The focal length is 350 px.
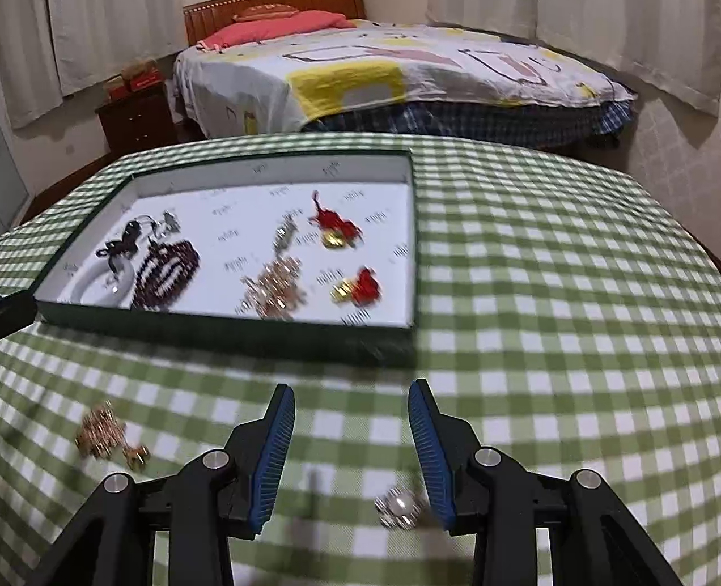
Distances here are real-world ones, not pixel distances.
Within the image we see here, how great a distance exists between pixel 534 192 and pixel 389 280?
0.213m

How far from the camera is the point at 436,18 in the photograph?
5.188 feet

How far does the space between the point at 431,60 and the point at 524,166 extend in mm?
396

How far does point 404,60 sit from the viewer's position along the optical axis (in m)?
0.557

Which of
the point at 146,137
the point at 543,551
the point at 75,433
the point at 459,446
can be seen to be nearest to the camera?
the point at 459,446

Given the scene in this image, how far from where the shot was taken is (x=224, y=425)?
0.545 feet

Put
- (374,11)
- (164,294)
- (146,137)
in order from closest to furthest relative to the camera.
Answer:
(164,294)
(146,137)
(374,11)

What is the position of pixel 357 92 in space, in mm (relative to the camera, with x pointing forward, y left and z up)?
(532, 3, 348)

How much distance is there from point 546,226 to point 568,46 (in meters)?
1.511

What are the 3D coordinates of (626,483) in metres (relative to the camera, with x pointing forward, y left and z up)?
(0.124, -0.145, -0.100)

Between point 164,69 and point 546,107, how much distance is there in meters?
2.271

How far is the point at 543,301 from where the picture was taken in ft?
0.710

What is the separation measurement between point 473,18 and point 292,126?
1.656 metres

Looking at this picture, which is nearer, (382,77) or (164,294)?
(164,294)

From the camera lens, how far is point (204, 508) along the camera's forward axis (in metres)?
0.058

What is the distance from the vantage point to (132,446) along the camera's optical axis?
15.3 centimetres

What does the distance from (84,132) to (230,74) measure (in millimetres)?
1930

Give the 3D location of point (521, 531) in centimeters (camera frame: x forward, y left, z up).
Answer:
(5.1, -3.2, -4.7)

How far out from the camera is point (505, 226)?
27.8cm

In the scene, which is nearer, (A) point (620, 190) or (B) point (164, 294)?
(B) point (164, 294)

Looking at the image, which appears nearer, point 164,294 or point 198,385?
point 198,385

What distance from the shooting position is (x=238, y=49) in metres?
1.292

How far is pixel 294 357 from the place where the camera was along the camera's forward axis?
193mm
